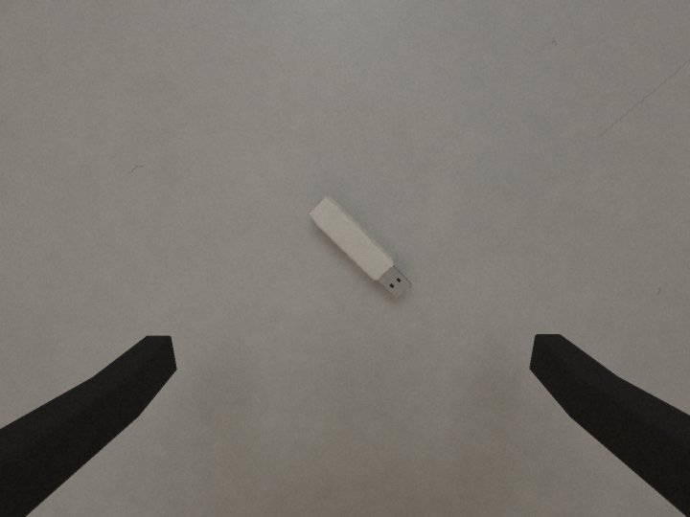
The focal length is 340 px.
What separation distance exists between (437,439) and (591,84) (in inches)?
6.40

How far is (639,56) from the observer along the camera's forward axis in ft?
0.388

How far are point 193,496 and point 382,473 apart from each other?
100 mm

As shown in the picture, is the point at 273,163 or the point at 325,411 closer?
the point at 273,163

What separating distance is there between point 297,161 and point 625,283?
14.4cm

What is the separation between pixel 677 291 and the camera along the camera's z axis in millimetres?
142

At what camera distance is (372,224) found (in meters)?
0.136

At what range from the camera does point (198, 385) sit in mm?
158

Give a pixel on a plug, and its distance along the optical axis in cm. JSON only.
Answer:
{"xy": [358, 245], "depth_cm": 12.6}

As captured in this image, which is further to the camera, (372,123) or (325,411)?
(325,411)

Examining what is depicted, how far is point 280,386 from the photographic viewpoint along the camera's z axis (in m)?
0.158

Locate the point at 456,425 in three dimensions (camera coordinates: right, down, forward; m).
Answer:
(0.054, 0.080, 0.162)

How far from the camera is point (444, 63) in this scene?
120mm

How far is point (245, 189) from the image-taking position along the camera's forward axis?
13.3cm

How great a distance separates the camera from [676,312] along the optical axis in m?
0.144

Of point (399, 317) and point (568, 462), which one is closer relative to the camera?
point (399, 317)

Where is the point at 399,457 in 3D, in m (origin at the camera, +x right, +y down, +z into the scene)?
(0.027, 0.099, 0.168)

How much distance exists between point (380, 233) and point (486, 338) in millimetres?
67
